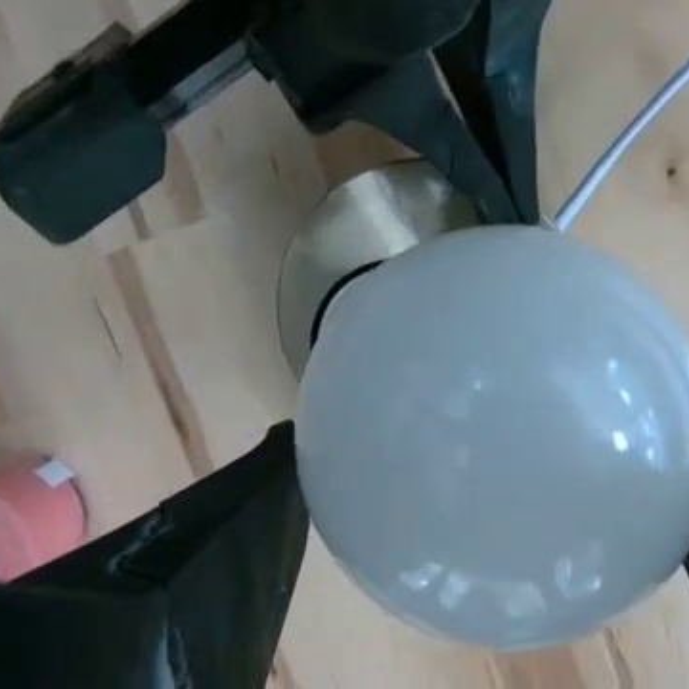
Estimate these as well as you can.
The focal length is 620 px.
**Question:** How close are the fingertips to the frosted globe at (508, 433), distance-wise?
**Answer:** Approximately 0.033 m

